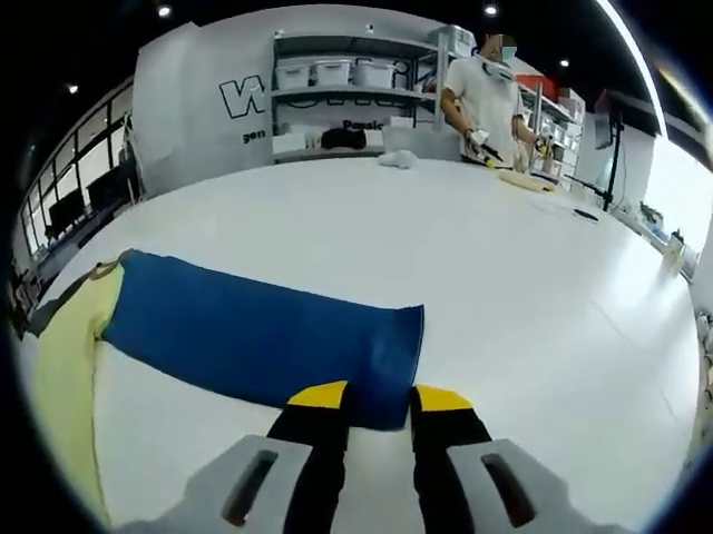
**Question:** The person at [485, 100] vs the blue sleeve at [256, 333]: is the first one nearer the camera? (yes/no)
**Answer:** no

**Question:** how far apart the person at [485, 100] and the surface at [234, 361]
I need it in cm. Digits only.
**Answer:** 132.2

**Question:** The surface at [214, 253] and the table at [501, 289]: which one is nearer to the camera?
**Answer:** table at [501, 289]

